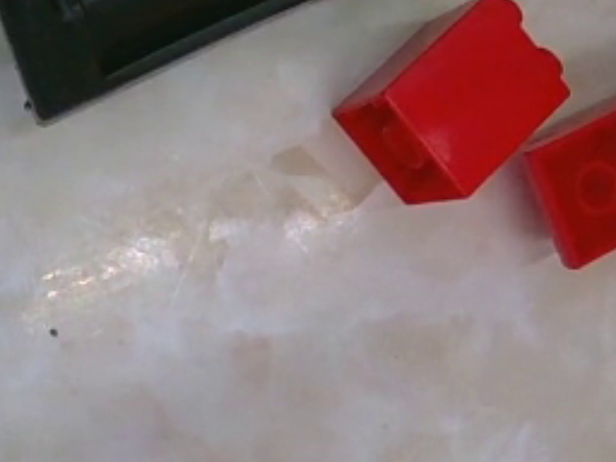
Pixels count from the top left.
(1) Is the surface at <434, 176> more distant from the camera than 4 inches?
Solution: yes
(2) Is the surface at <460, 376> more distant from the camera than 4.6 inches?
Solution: yes
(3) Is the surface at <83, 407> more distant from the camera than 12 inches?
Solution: no
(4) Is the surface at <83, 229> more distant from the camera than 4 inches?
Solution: yes
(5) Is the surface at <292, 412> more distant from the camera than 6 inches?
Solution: yes
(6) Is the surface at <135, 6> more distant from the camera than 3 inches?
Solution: yes
